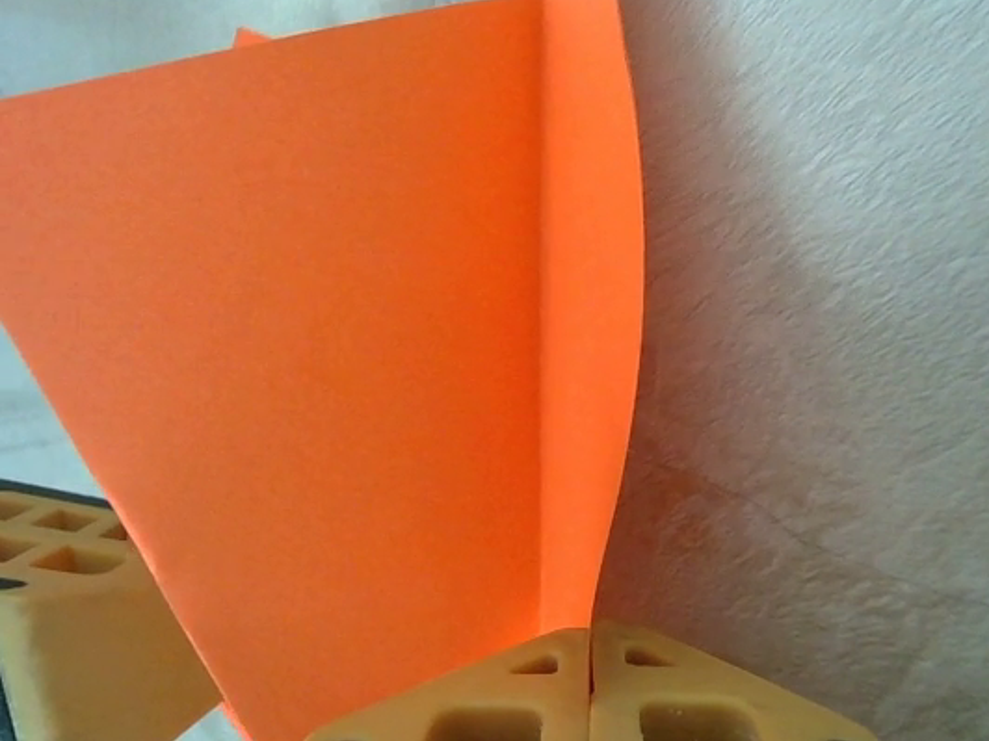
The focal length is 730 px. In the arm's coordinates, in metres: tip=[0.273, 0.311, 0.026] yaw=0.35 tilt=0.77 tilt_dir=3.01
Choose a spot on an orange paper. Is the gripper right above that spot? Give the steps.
Orange paper: pixel (324, 270)
Spot straight below the gripper: (657, 624)
Error right in the image: about -0.029 m
Error up in the image: about 0.049 m
Image right, in the arm's axes = (cos(yaw), sin(yaw)) = (cos(0.35), sin(0.35)) = (0.939, 0.343)
Image up, in the arm's axes = (-sin(yaw), cos(yaw)) = (-0.343, 0.939)
Move = error right * image right + error up * image up = -0.029 * (0.939, 0.343) + 0.049 * (-0.343, 0.939) = (-0.044, 0.036) m
Target = tip + move = (0.273, 0.311) + (-0.044, 0.036) = (0.229, 0.347) m
Distance to move = sqrt((-0.044)^2 + 0.036^2) = 0.057 m
Lined up (within 0.02 m)? 0.057 >= 0.02, so no
